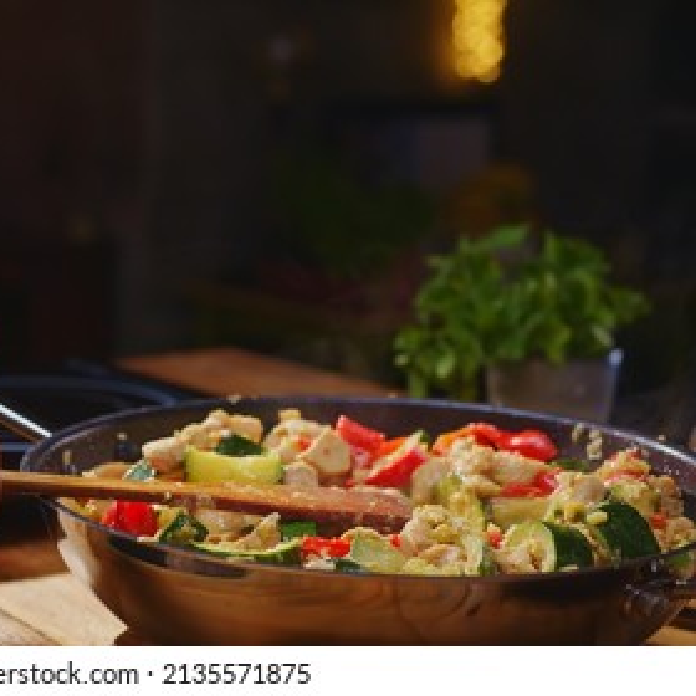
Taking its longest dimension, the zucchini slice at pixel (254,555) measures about 6 cm.
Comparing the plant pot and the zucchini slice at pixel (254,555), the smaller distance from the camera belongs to the zucchini slice.
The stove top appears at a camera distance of 182 cm.
